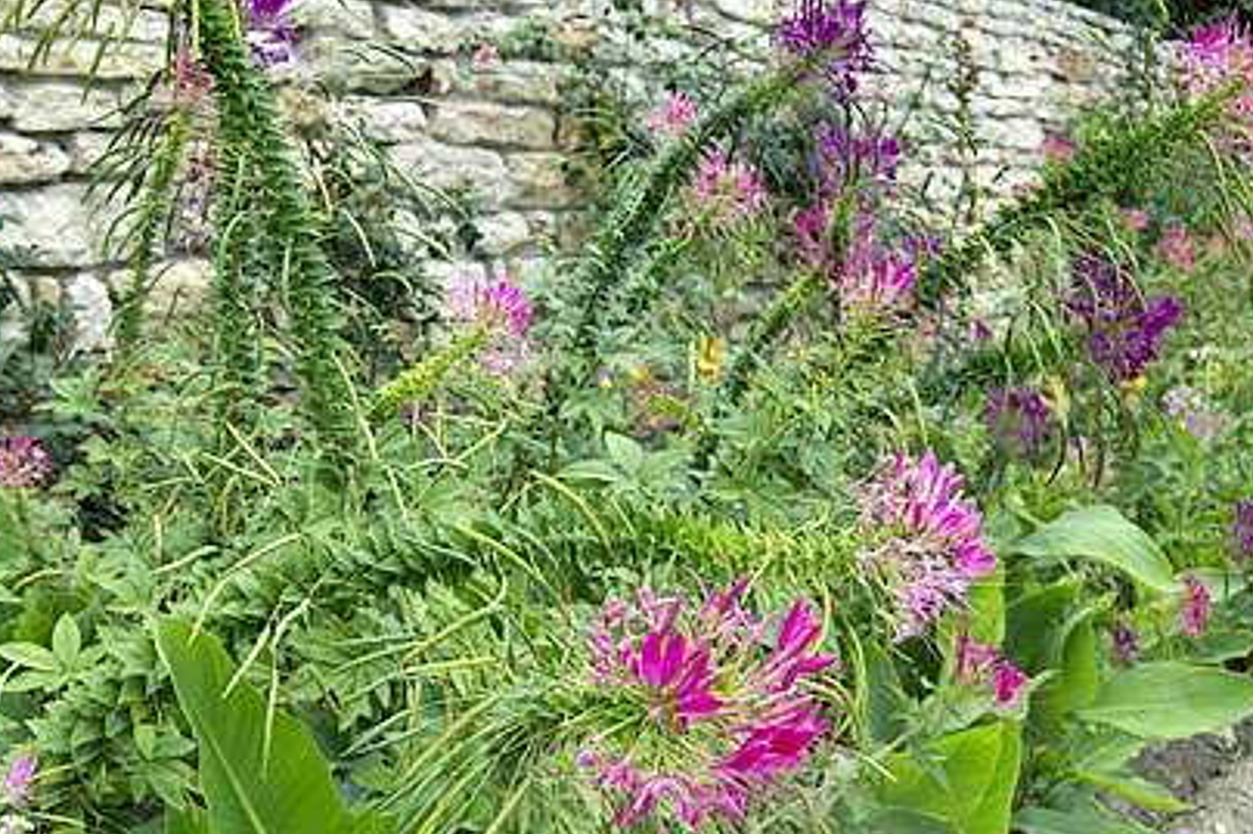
How far off is the flower cluster at 699,705 from whoever took this picture (m)?
=> Approx. 0.85 meters.
Compute the norm of the vector from the flower cluster at 699,705 to the broad green leaf at 258,776. Measure in m.
=> Approx. 0.43 meters.
Estimate the distance between the camera and the broad green leaf at 258,776. Measure in m.
=> Approx. 1.13 meters.
Report the depth value at the spot at 984,798. Measure in m.
=> Approx. 1.38 meters.
Which has more distance from the camera: the spot at 879,311 or the spot at 922,528?
=> The spot at 879,311.
